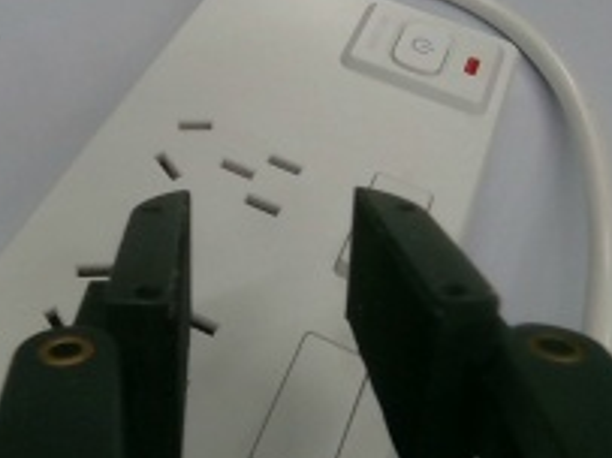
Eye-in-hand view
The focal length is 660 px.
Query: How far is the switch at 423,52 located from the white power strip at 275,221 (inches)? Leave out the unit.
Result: 2.6
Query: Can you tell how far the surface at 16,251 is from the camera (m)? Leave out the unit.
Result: 0.129
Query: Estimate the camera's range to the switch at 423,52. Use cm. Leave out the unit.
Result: 17.7
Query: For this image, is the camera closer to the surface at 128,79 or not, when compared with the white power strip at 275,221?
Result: No.
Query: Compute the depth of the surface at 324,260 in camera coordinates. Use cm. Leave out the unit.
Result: 14.1
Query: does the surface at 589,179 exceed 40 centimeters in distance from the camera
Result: No.
